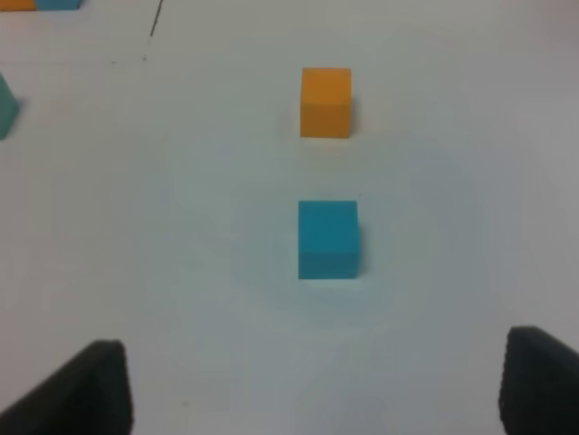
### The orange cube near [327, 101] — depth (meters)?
0.442 meters

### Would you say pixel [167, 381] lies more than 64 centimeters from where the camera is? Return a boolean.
false

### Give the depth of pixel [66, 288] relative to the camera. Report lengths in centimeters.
38.7 centimeters

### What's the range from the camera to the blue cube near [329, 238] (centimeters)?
36.7 centimeters

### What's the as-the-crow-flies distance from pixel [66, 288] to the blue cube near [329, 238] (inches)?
7.1 inches

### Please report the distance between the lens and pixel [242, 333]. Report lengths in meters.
0.369 meters

